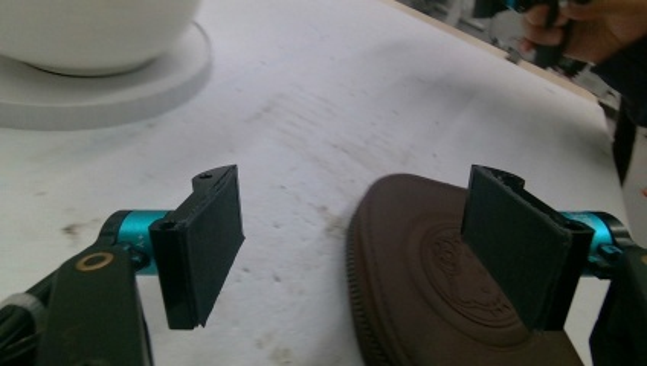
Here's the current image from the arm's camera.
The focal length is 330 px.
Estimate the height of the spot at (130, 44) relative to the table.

4.3 cm.

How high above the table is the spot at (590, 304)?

0.0 cm.

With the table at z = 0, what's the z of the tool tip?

5.4 cm.

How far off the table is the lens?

13.3 cm.

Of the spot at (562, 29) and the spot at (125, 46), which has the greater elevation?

The spot at (562, 29).

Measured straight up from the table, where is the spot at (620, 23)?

9.6 cm.

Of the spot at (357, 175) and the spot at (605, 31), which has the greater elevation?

The spot at (605, 31).

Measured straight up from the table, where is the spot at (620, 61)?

7.1 cm.

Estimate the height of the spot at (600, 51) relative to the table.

7.2 cm.

